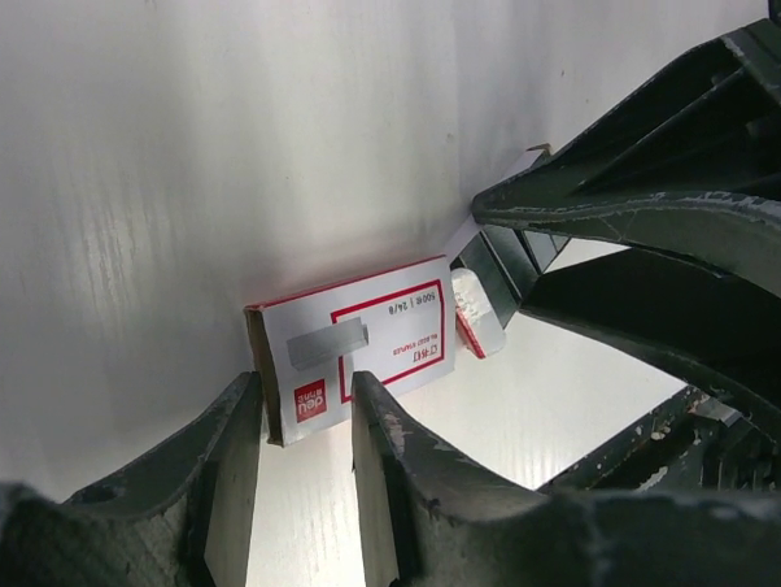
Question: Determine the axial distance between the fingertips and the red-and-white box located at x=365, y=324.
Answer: Approximately 14 mm

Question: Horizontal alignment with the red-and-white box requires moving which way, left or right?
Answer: Right

